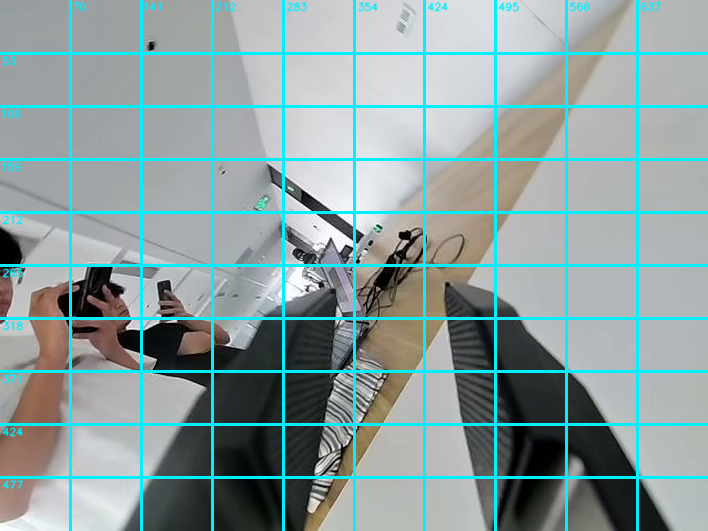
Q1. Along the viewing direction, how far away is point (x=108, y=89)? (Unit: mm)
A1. The distance from the camera to point (x=108, y=89) is 1440 mm.

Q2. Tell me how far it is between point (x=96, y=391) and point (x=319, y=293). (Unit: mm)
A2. The real-world distance between point (x=96, y=391) and point (x=319, y=293) is approximately 843 mm.

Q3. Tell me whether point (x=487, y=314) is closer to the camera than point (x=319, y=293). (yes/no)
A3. yes

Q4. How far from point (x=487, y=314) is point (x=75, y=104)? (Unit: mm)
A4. A string stretched from point (x=75, y=104) to point (x=487, y=314) would measure 1915 mm.

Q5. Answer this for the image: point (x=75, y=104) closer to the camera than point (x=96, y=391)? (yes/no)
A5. no

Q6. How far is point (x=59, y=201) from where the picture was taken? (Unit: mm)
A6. Point (x=59, y=201) is at a depth of 1576 mm.

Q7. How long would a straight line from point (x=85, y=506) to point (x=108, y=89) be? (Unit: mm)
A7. The distance of point (x=85, y=506) from point (x=108, y=89) is about 1627 mm.

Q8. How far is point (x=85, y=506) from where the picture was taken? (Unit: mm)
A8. Point (x=85, y=506) appears at a camera distance of 575 mm.

